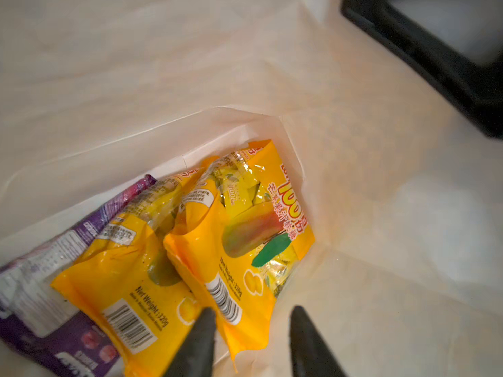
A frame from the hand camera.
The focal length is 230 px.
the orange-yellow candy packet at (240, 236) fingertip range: 4.3 in
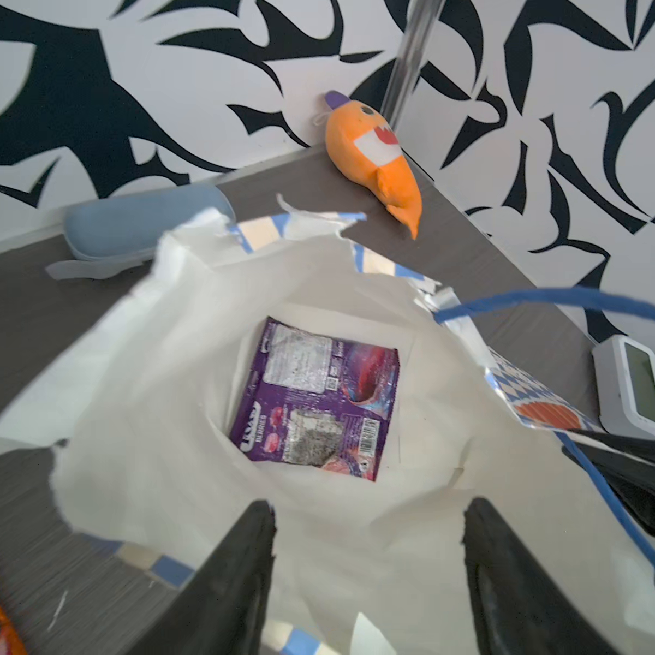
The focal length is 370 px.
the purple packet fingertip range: 10.5 in
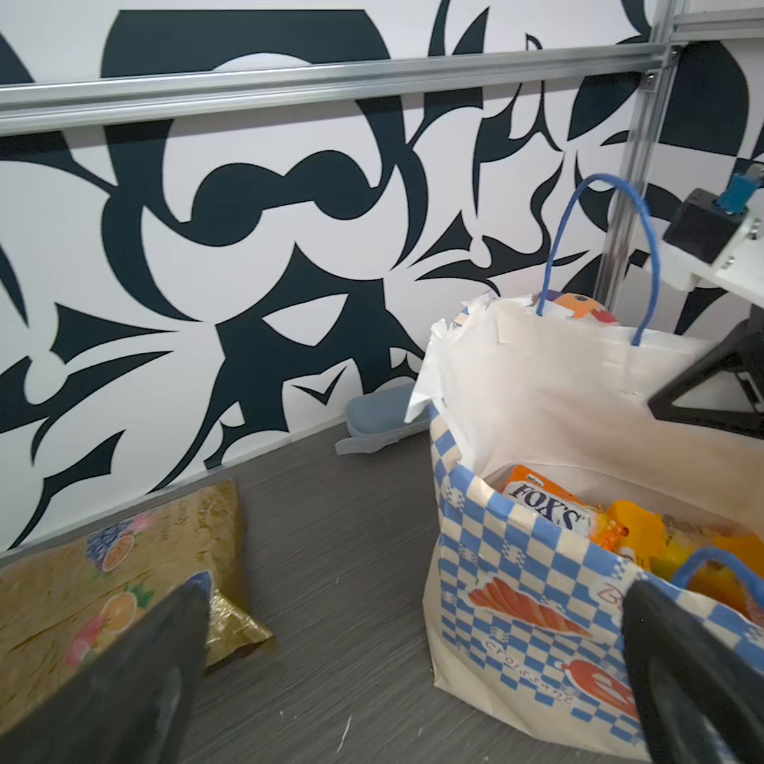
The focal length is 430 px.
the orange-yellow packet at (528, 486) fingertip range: 12.7 in
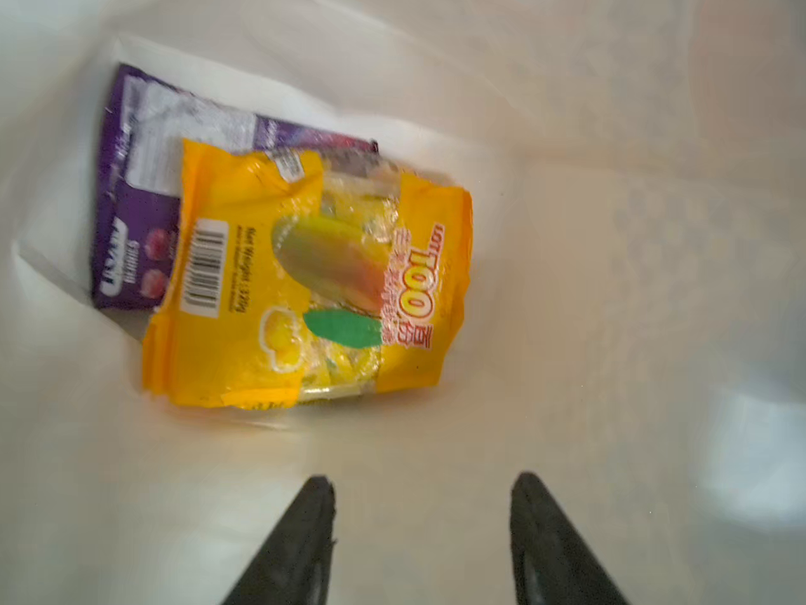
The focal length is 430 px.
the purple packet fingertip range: 8.5 in
